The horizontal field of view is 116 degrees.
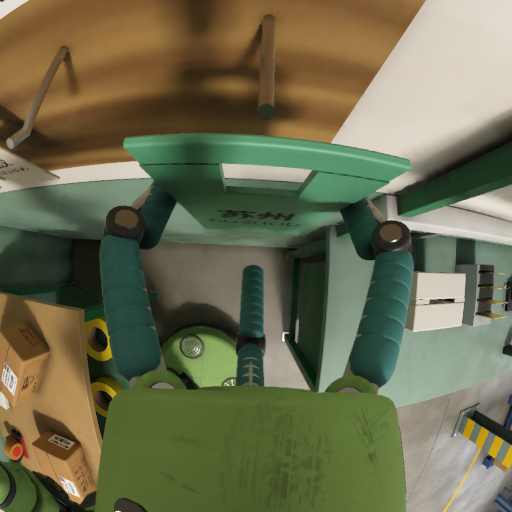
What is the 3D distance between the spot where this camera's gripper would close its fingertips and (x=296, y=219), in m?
0.021

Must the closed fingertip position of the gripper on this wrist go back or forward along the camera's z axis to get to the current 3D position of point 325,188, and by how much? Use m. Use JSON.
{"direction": "back", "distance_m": 0.053}

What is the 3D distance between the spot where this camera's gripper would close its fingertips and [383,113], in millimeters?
158

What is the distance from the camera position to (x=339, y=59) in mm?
109

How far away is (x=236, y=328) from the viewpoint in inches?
58.93

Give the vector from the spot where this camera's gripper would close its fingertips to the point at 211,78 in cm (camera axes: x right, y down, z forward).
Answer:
(-3.0, -9.8, 0.6)

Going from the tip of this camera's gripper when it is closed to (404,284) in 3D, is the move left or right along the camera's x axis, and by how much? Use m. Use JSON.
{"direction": "right", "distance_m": 0.044}

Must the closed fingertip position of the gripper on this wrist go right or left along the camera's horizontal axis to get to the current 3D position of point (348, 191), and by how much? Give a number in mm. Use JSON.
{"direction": "right", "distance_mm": 29}

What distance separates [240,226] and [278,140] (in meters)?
0.115

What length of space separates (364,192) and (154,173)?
65 millimetres

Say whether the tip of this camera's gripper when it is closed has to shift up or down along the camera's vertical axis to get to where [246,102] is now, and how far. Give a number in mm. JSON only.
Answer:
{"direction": "up", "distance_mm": 96}

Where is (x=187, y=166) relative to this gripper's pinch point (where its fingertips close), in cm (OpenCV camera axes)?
(-1.9, -0.6, -6.7)

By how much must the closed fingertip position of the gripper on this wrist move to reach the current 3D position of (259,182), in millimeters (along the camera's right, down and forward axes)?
(5, -97, 256)

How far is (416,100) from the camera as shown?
14.5 centimetres

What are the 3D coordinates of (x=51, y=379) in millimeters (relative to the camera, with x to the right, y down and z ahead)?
(-740, 447, 624)

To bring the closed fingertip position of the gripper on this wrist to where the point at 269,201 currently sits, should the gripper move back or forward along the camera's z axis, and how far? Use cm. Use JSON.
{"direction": "back", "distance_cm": 3.2}

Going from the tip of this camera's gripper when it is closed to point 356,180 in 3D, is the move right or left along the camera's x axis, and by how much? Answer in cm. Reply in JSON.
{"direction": "right", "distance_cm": 2.8}

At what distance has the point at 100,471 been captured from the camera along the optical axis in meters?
0.032

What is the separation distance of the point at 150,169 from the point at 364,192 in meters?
0.066

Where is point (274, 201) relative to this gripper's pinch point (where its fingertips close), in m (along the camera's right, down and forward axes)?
(0.007, -0.003, -0.033)
